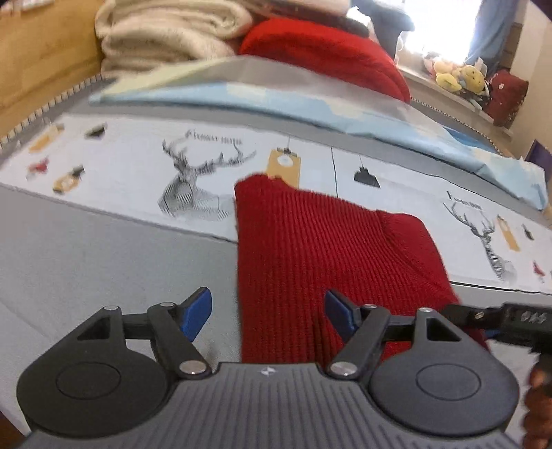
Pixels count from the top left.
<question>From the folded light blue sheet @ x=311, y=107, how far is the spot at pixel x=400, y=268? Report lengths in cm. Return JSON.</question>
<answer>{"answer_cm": 59.0}</answer>
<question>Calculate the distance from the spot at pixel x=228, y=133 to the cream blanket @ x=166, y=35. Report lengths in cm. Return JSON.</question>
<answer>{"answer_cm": 51.7}</answer>
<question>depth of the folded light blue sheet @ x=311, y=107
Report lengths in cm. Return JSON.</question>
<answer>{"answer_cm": 68.5}</answer>
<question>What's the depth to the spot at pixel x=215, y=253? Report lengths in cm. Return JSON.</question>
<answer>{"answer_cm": 33.6}</answer>
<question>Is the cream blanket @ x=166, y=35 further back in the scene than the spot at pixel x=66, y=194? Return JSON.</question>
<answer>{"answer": true}</answer>
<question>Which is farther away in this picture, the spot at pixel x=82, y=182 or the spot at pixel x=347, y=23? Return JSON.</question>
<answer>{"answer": "spot at pixel x=347, y=23"}</answer>
